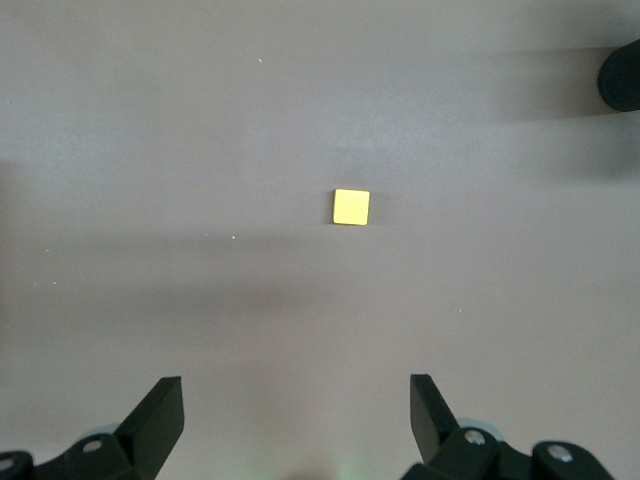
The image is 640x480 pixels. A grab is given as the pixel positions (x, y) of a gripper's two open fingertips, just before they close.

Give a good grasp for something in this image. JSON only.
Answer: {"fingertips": [[327, 205], [372, 206]]}

